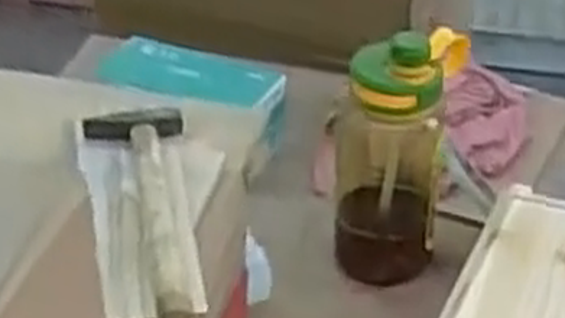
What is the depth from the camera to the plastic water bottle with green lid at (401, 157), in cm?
112.4
